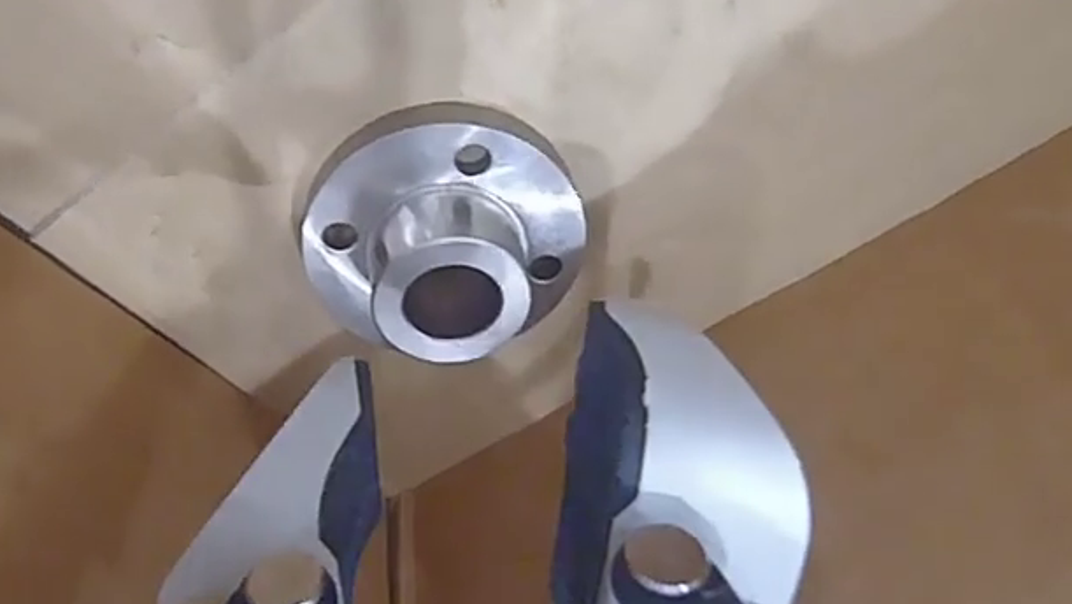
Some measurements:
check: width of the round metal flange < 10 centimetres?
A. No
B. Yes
B. Yes
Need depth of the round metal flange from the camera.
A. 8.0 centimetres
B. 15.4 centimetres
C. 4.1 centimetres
B. 15.4 centimetres
